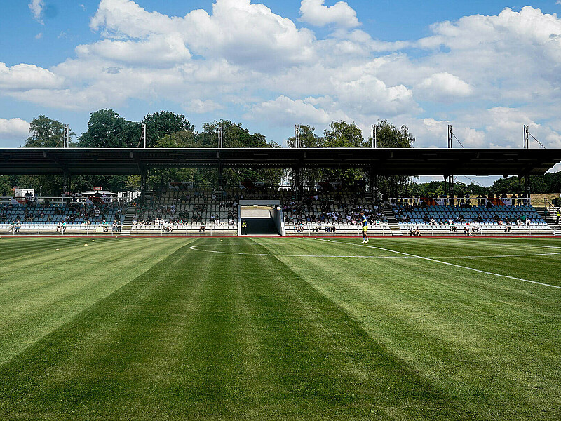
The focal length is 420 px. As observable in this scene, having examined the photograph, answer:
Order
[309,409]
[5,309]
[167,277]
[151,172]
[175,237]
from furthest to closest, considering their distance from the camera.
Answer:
[151,172]
[175,237]
[167,277]
[5,309]
[309,409]

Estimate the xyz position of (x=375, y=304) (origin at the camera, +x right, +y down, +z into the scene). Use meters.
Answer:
(1.58, 1.57, 7.19)

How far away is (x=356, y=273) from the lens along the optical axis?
1094 centimetres

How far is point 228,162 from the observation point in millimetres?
49146

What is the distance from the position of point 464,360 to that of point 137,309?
468 centimetres

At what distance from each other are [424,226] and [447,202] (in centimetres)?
819

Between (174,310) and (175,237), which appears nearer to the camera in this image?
(174,310)

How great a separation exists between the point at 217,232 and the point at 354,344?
38.2 meters

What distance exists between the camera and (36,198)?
163ft

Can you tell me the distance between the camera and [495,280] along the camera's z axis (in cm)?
988

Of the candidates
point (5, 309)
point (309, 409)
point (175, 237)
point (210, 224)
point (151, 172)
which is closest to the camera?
point (309, 409)

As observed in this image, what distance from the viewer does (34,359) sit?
168 inches

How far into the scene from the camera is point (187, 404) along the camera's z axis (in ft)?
11.3

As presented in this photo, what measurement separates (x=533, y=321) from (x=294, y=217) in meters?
40.8

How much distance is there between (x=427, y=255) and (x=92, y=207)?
4283cm

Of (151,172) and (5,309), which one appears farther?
(151,172)

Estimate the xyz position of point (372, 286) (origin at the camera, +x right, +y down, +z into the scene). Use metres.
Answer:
(1.90, 1.58, 8.91)

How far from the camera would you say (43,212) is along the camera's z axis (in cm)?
4662

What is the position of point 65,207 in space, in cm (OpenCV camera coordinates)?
(-2512, -37, 4790)

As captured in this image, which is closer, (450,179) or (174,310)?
(174,310)

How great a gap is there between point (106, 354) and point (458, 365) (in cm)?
367

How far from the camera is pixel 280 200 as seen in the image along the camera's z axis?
51.1m

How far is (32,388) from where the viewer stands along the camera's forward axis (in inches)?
142
